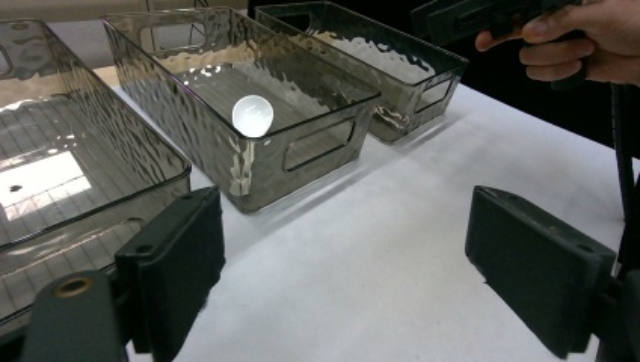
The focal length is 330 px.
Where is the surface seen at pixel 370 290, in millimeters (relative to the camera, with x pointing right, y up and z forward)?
(36, -79, 235)

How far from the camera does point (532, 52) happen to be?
0.903ft

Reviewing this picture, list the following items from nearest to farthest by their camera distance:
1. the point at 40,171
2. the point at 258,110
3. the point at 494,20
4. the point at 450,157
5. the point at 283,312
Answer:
the point at 283,312, the point at 494,20, the point at 40,171, the point at 258,110, the point at 450,157

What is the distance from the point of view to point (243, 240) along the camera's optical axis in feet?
0.816

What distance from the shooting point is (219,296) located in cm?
21.3

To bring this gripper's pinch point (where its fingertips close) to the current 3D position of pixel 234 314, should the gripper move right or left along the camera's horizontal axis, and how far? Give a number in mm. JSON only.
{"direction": "left", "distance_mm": 63}

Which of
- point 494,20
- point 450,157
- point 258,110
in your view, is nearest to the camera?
point 494,20

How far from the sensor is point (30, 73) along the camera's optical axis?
312mm

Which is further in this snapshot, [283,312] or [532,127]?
[532,127]

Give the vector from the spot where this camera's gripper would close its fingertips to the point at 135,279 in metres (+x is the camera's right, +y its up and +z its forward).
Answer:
(-0.041, -0.009, -0.058)

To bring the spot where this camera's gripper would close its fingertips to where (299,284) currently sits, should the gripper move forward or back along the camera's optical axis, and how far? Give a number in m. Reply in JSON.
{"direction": "forward", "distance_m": 0.115}

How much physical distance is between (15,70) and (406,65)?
456 millimetres

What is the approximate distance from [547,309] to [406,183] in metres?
0.268

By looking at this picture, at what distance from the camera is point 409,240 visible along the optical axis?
27.8 cm

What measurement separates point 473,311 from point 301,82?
0.286 metres

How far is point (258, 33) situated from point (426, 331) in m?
0.366

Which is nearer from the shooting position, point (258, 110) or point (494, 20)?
point (494, 20)

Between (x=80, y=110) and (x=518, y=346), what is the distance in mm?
427

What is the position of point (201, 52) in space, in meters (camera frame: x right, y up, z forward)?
(-0.157, 0.172, 0.433)

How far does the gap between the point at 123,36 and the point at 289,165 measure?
0.200 metres

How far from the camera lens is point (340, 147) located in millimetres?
308

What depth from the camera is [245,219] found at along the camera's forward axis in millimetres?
264

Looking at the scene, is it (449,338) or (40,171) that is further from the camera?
(40,171)

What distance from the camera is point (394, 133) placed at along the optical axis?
373 mm

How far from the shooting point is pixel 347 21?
0.529m

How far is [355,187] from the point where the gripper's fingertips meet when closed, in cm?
20.5

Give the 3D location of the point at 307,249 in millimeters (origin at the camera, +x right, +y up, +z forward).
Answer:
(-10, -53, 253)
